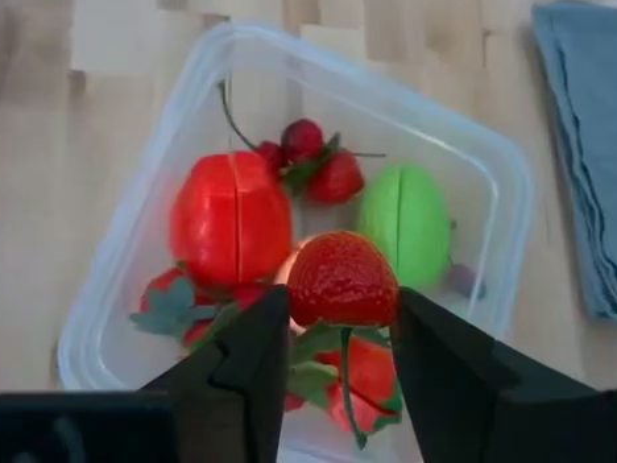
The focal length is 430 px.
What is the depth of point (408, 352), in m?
0.088
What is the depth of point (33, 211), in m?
0.214
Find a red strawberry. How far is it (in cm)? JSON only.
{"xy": [336, 184], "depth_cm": 22.5}
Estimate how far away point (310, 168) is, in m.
0.223
